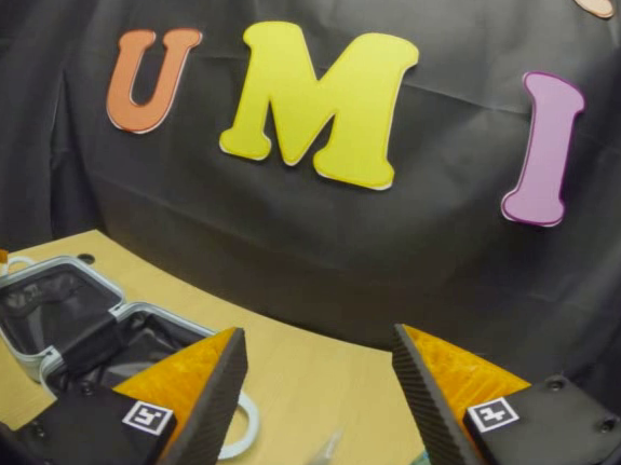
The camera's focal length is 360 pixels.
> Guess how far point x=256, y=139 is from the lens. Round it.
That's 68 cm.
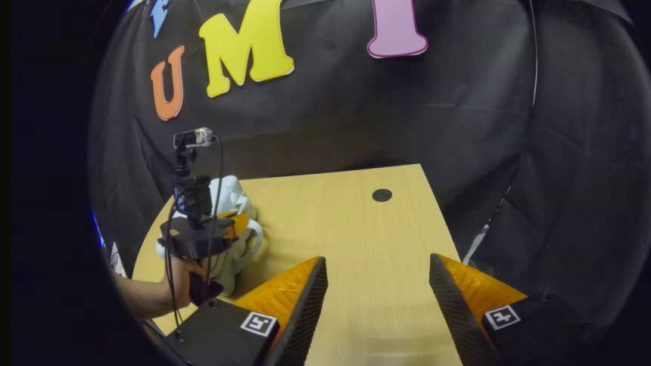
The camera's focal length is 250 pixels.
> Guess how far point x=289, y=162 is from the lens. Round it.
That's 81 cm.
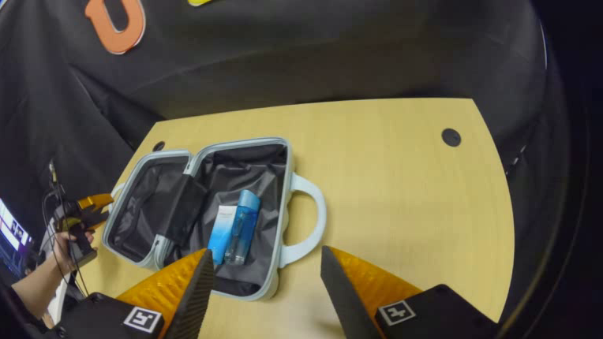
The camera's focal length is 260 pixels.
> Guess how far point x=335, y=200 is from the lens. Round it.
That's 49 cm.
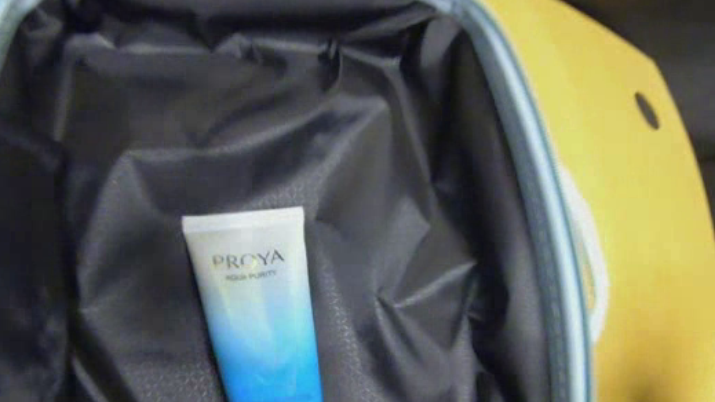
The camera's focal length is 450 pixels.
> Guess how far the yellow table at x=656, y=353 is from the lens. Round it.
That's 34 cm.
